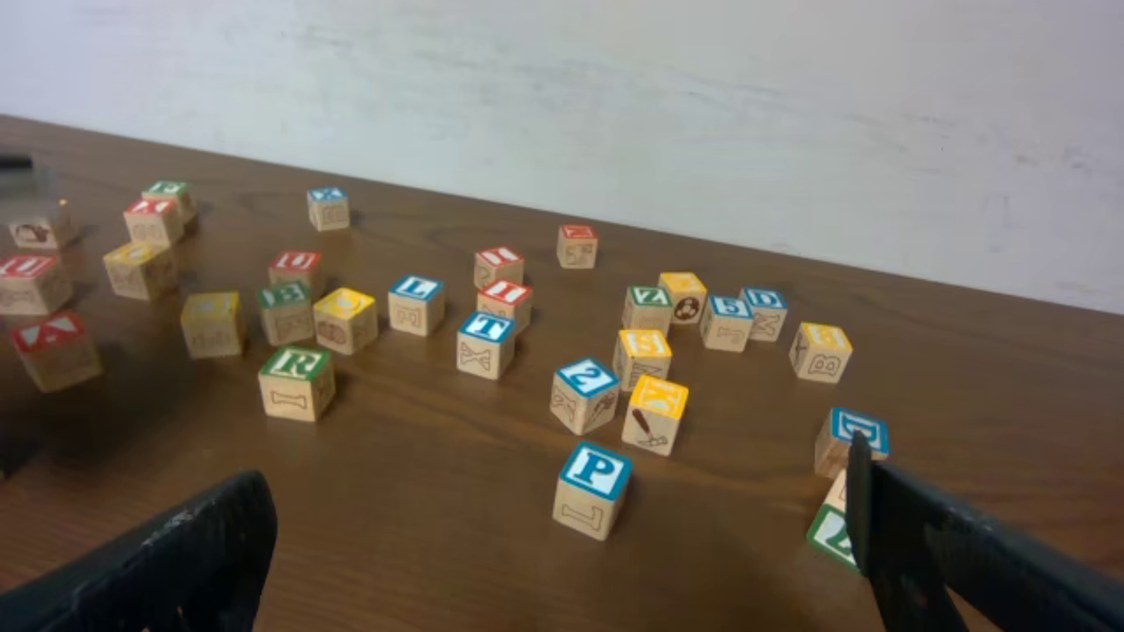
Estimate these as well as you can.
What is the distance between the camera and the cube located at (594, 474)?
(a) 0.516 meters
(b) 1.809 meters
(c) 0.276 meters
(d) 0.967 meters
c
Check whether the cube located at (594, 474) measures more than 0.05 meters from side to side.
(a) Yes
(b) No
b
